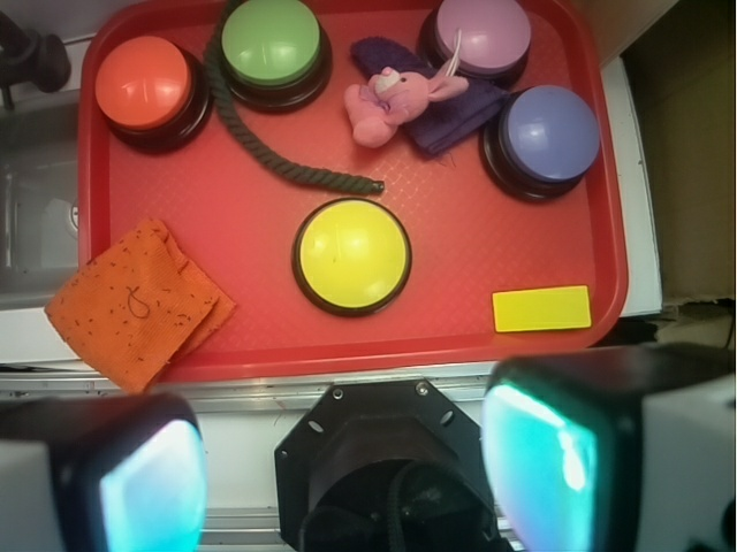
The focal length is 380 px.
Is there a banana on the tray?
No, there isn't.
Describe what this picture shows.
A red tray holds several colourful dome-shaped buttons, a pink plush rabbit, folded cloths, a dark rope and a yellow block, with a gripper's glowing fingers in the foreground.
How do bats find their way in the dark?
Many bats make high-pitched calls and listen for the echoes.
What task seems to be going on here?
A gripper seems to be getting ready to press or pick up something on the tray.
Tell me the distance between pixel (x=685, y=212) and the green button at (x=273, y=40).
33.9 cm
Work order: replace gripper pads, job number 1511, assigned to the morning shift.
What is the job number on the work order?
Job number 1511
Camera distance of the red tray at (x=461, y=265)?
28.7 cm
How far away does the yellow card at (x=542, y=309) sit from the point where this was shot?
27.8 cm
